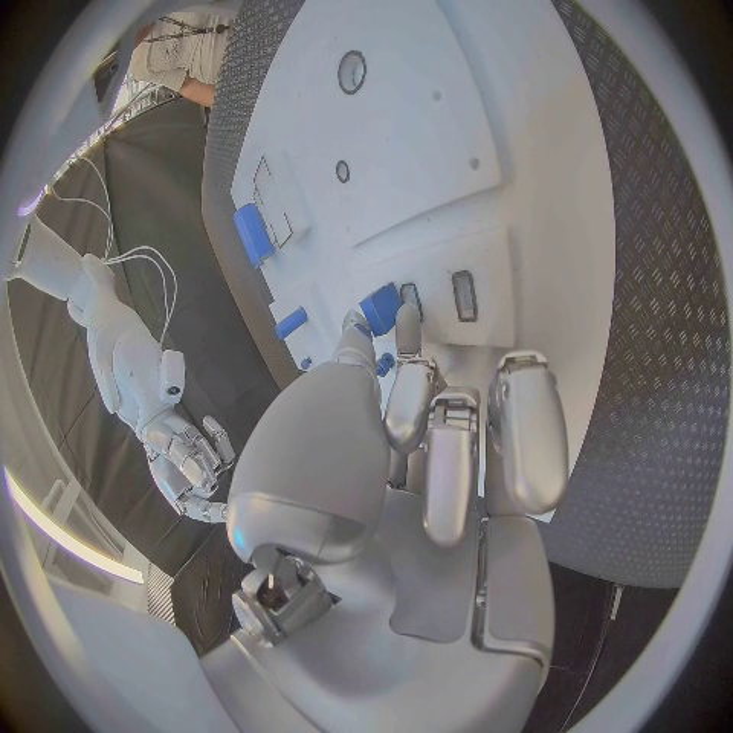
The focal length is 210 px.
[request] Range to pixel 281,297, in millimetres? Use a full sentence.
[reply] From the viewpoint of this photo, pixel 281,297 is 262 mm away.
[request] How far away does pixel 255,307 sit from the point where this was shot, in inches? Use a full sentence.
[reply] In camera coordinates, pixel 255,307 has a depth of 16.5 in.
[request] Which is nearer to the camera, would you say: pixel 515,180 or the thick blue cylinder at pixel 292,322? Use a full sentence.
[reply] Between pixel 515,180 and the thick blue cylinder at pixel 292,322, the one more in the foreground is pixel 515,180.
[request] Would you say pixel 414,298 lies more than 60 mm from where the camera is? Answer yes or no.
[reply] yes
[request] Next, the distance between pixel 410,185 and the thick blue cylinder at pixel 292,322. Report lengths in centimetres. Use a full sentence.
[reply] Measured in 3D, the distance from pixel 410,185 to the thick blue cylinder at pixel 292,322 is 16.6 cm.
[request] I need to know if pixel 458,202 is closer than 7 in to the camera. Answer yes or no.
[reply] yes
